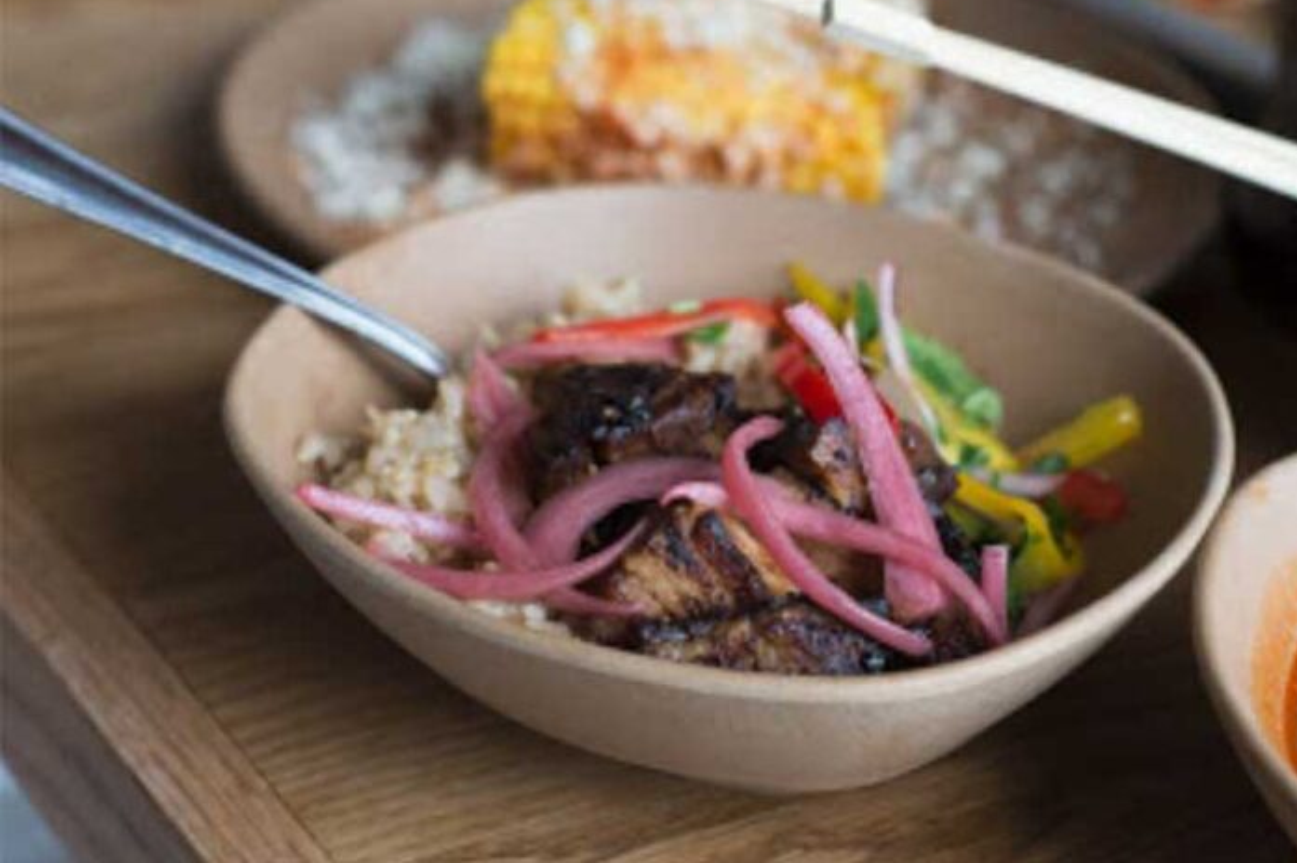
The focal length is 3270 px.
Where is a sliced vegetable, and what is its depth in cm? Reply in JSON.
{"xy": [855, 540], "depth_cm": 57.3}
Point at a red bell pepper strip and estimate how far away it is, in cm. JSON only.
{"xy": [665, 322], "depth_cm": 64.7}
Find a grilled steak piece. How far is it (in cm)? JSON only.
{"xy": [769, 642], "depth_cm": 55.8}
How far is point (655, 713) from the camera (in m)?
0.544
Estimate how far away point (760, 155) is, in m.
0.781
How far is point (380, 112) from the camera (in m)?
0.833
